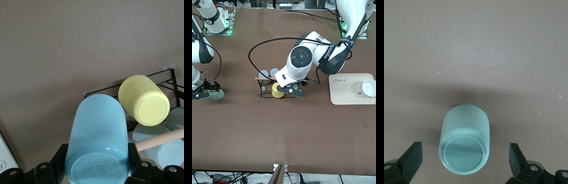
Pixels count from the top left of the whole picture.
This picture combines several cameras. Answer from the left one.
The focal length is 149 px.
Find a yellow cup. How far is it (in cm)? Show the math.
Position in the image: (144, 100)
Opposite edges: (130, 114), (157, 87)
Span in pixels = √((157 − 130)² + (114 − 87)²) = 38 px
Real span ≈ 6.1 cm
Depth = focal length × real span / span in pixels = 149 × 6.1 / 38 = 23.9 cm
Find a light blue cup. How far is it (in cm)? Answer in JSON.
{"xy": [97, 147], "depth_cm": 12.5}
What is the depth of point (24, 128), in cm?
37.6
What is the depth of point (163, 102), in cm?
21.9
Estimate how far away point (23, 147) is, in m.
0.387
